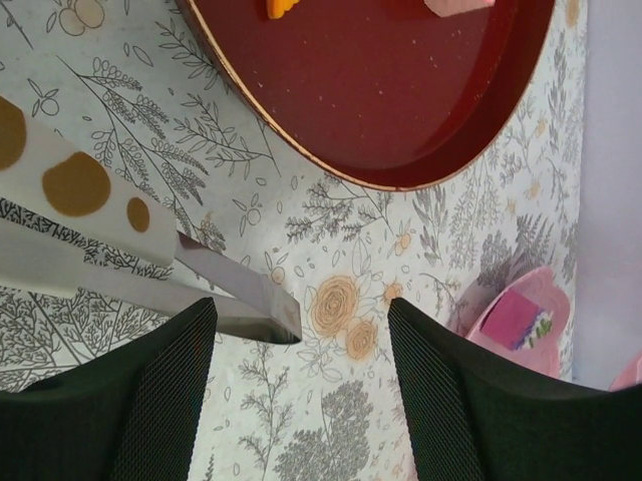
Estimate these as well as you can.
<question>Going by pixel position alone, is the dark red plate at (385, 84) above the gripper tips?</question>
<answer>yes</answer>
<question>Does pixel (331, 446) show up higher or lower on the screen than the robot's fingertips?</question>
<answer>lower</answer>
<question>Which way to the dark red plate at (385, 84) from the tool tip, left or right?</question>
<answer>right</answer>
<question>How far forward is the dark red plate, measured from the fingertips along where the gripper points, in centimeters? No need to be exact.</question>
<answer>15cm</answer>
